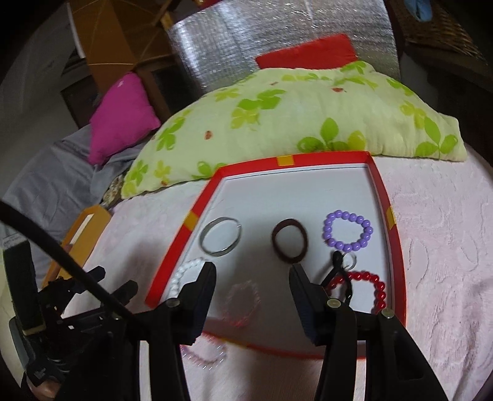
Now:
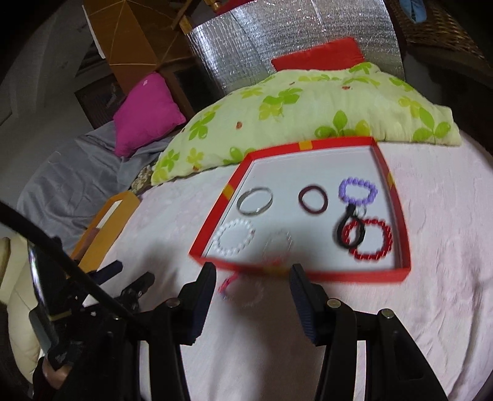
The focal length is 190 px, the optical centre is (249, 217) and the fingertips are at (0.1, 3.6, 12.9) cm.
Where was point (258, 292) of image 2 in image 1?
[219, 358]
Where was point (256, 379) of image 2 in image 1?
out of view
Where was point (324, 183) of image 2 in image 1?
[305, 216]
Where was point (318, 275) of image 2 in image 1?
[285, 355]
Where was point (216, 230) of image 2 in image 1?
[175, 271]
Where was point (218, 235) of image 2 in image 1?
[177, 277]
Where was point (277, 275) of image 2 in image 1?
[239, 343]
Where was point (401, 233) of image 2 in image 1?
[397, 291]
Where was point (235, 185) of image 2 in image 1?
[199, 212]
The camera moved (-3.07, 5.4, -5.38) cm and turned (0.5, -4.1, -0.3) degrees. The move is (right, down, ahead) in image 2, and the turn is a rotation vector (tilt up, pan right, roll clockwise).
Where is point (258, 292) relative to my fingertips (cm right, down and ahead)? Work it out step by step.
Match in image 1: (219, 358)
Lens distortion: too large to triangulate
Depth ≈ 20.7 cm
Right of the camera ≈ 1.0 cm
Down from the camera ≈ 8.7 cm
Offset = (right, down, depth) − fingertips = (1.0, 8.7, 20.7) − (0.1, 3.6, 12.9) = (0.9, 5.1, 7.8) cm
Between the fingers? no
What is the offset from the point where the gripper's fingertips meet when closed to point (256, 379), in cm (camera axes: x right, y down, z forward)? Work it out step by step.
Match in image 1: out of view, so can't triangulate
Depth ≈ 13.6 cm
Right of the camera ≈ 0.6 cm
Down from the camera ≈ 16.0 cm
Offset = (right, down, depth) − fingertips = (0.6, 16.0, 13.6) − (0.1, 3.6, 12.9) = (0.5, 12.4, 0.7) cm
Between the fingers? no
